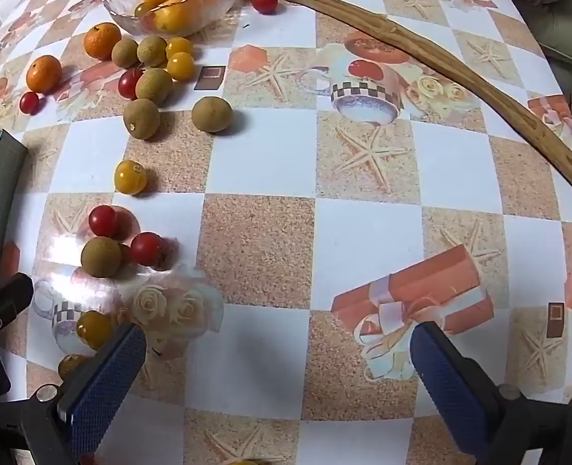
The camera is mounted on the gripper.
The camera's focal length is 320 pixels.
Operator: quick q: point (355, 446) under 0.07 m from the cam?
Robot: No.
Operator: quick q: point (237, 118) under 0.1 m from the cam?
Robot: No.
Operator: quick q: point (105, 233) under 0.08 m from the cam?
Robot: No.
